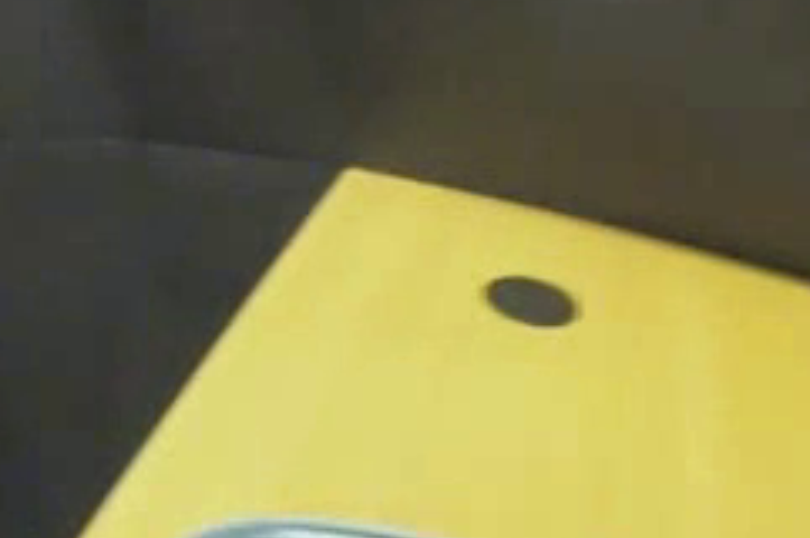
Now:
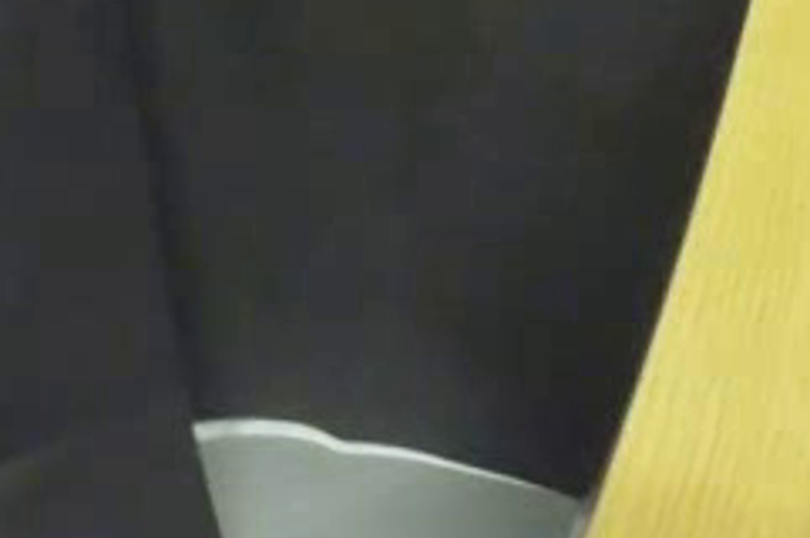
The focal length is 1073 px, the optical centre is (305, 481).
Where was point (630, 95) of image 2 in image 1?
hidden
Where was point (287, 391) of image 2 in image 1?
out of view
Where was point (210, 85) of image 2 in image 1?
out of view
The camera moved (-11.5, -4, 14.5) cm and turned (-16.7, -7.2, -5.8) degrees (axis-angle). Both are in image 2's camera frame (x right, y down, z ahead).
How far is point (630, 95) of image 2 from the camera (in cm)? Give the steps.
Match in image 1: hidden, so can't triangulate
Depth by eye ≈ 57.6 cm
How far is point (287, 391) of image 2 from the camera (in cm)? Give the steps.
Match in image 1: out of view, so can't triangulate
Depth by eye ≈ 85.4 cm
